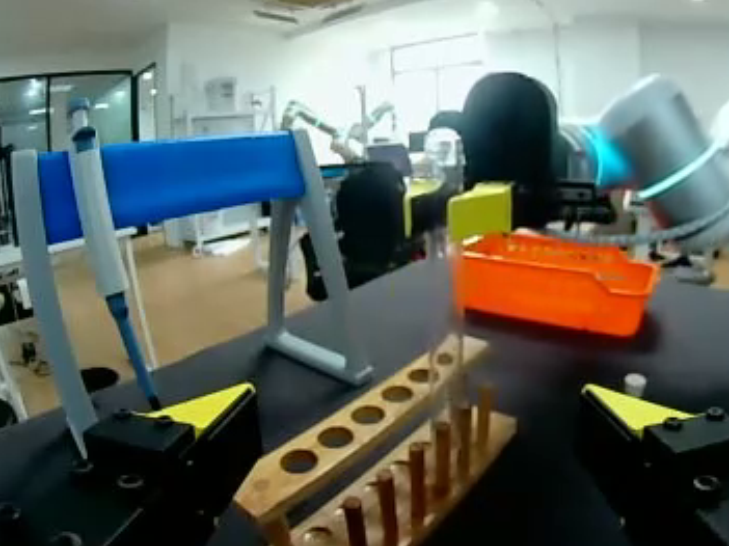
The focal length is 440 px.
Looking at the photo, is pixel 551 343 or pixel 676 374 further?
pixel 551 343

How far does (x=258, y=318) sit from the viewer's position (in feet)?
8.779

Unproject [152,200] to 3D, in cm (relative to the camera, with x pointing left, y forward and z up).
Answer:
(17.2, 32.4, 5.4)

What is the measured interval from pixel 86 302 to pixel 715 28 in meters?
6.781

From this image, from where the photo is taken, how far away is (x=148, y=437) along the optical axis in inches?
2.93

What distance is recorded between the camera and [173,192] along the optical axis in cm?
33.7

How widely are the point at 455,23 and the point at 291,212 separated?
17.378ft

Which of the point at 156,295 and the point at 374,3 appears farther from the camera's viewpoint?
the point at 374,3

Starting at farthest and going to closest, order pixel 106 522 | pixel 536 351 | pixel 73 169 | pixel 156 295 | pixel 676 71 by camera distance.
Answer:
1. pixel 676 71
2. pixel 156 295
3. pixel 536 351
4. pixel 73 169
5. pixel 106 522

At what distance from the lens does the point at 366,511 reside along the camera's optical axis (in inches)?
10.73

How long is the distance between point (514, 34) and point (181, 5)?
13.179 feet

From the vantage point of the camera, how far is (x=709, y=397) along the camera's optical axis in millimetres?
340

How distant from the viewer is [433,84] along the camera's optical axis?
5.705 meters

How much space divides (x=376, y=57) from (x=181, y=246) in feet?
12.641

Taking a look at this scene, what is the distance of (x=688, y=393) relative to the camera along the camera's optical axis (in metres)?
0.358

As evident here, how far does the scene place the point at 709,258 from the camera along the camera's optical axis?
2.394m

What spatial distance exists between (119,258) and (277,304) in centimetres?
28.3

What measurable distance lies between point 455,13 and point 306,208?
490.4 cm

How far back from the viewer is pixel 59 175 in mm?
266

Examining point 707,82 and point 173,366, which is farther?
point 707,82

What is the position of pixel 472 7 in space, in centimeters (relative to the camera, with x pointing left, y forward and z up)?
(-111.0, 403.2, 286.1)

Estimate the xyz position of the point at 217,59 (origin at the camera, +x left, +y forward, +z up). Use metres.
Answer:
(1.775, 4.482, 2.411)

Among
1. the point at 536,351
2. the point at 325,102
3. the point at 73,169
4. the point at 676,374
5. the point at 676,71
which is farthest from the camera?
the point at 325,102
